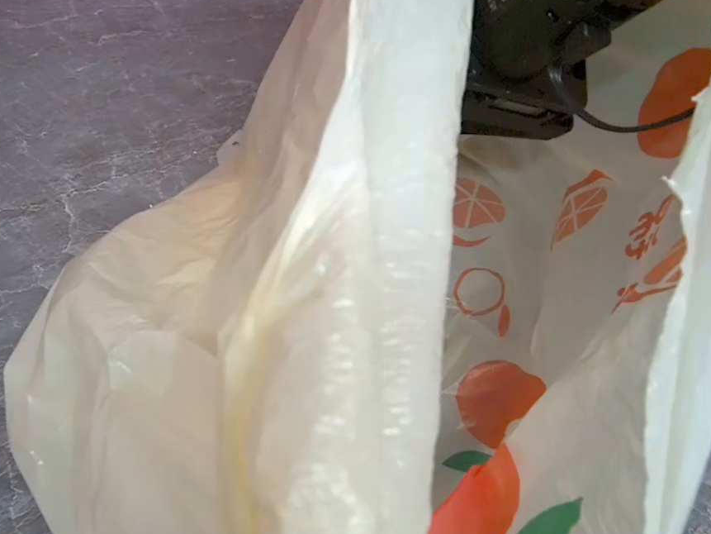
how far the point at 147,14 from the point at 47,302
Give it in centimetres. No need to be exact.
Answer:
roughly 30cm
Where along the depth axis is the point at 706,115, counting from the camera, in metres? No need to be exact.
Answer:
roughly 0.17m
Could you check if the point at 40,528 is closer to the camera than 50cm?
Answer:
yes
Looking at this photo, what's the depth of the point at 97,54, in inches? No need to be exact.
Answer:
roughly 17in
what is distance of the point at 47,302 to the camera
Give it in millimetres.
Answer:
roughly 248mm
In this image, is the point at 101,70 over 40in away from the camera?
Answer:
no
